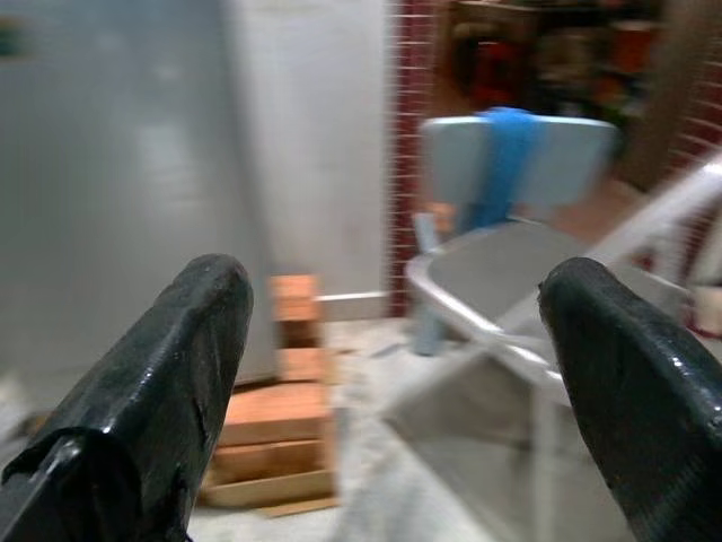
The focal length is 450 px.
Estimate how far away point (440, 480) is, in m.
0.93
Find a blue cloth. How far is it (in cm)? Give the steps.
Position in the image: (514, 127)
Edges: (497, 223), (511, 109)
Size in pixels = sqrt((511 - 497)^2 + (223 - 109)^2) = 115 px
True size ≈ 23.6 cm
Depth = focal length * true size / size in pixels = 450 * 23.6 / 115 = 92.3 cm
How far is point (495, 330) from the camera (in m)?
0.72
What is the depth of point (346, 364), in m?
1.21
